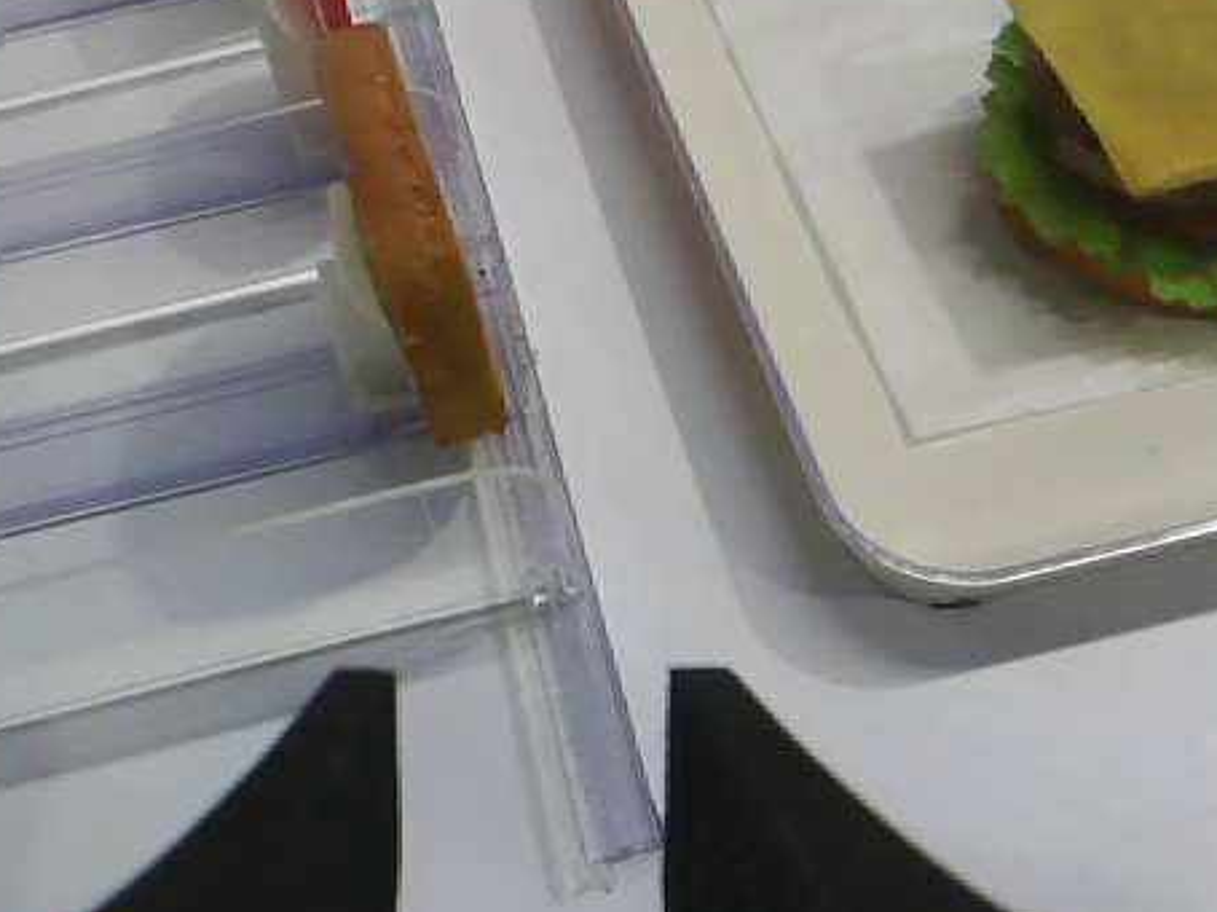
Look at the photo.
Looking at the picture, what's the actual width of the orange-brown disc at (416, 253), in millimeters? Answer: 20 millimeters
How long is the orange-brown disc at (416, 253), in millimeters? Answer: 96 millimeters
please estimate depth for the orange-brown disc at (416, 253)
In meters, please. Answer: 0.265 meters
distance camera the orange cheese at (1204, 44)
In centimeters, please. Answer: 31.9 centimeters
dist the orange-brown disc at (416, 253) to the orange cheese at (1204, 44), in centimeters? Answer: 20.2 centimeters
